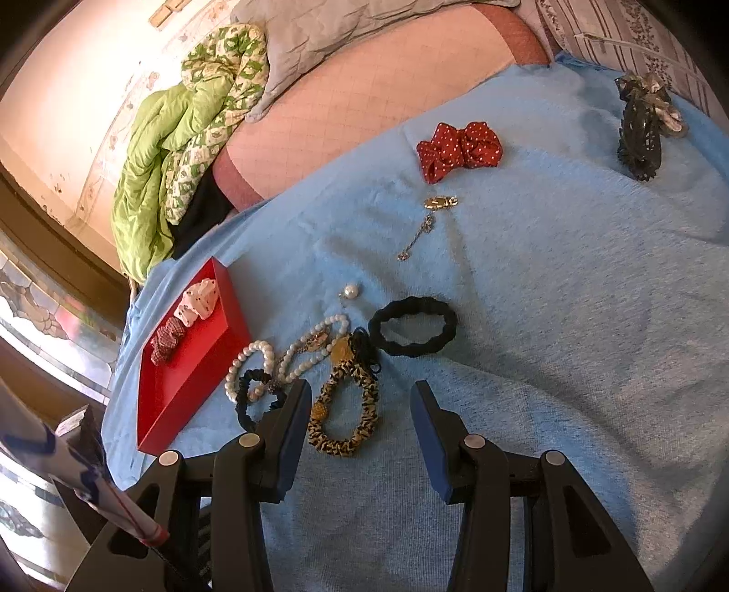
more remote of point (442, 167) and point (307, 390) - point (442, 167)
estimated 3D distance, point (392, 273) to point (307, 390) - 13.7 centimetres
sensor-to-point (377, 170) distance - 33.7 centimetres
